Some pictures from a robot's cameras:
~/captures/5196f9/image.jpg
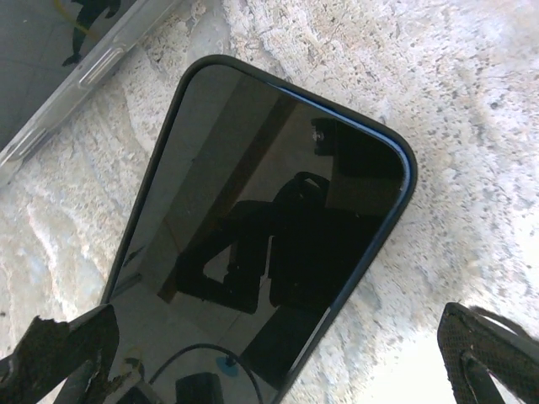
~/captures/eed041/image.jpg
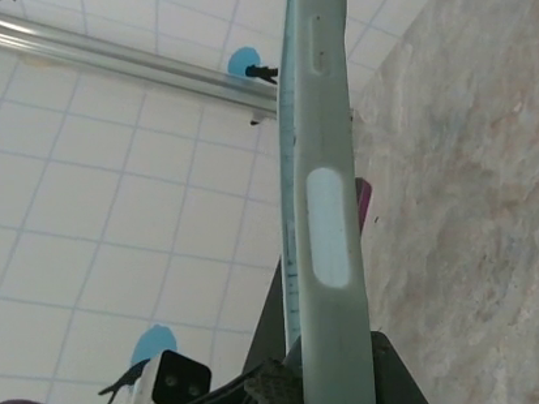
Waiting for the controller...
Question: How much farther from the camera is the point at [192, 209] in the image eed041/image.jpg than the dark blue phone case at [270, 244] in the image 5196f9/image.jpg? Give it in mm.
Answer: 587

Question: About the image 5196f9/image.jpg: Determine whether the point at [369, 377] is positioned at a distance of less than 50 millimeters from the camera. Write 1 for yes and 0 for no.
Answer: 0

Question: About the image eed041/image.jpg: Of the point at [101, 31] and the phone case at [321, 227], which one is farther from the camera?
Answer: point at [101, 31]

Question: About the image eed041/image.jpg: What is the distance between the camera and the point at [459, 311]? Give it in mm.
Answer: 342

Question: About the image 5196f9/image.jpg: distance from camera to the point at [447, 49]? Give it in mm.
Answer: 92

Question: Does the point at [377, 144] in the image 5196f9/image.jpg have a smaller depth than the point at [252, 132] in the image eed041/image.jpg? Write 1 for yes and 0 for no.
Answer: 1

